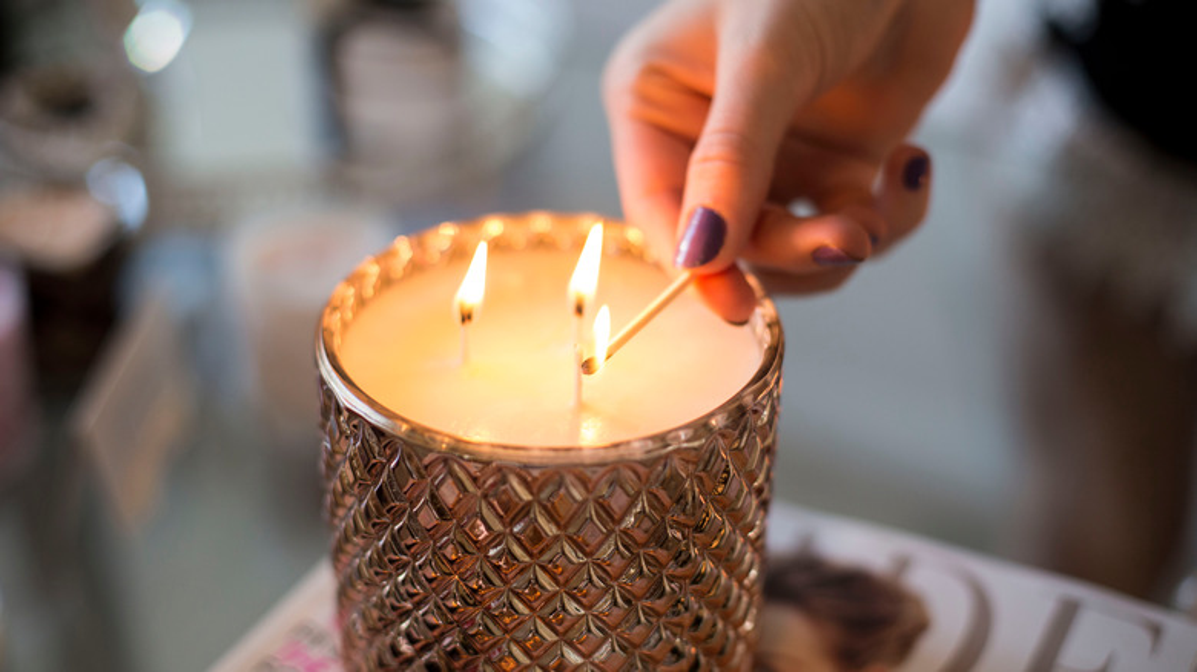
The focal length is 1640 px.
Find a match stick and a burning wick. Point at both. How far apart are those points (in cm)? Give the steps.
Match stick: at (639, 321), depth: about 36.6 cm
Burning wick: at (583, 295), depth: about 37.0 cm
Difference in the image plane: about 1.4 cm
Depth difference = 37.0 - 36.6 = 0.4 cm
Distance = sqrt(difference in the image plane^2 + depth difference^2) = sqrt(1.4^2 + 0.4^2) = 1.5 cm
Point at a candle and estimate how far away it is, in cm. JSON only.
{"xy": [544, 356], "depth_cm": 38.5}
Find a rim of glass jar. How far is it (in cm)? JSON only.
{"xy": [514, 450], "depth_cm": 32.2}
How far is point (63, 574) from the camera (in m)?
0.54
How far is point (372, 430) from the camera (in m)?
0.34
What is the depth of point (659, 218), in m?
0.42
